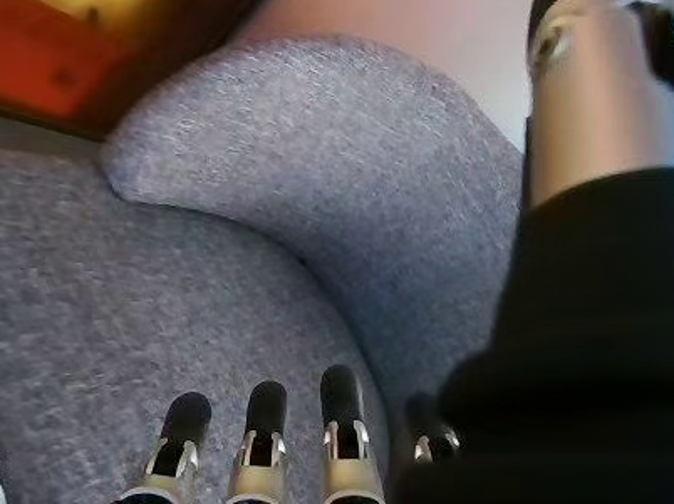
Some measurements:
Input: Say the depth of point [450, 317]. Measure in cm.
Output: 83.4 cm.
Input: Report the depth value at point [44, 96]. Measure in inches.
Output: Its depth is about 44.4 in.
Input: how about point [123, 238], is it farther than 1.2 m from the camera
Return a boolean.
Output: false
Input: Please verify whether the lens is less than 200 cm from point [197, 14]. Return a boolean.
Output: true
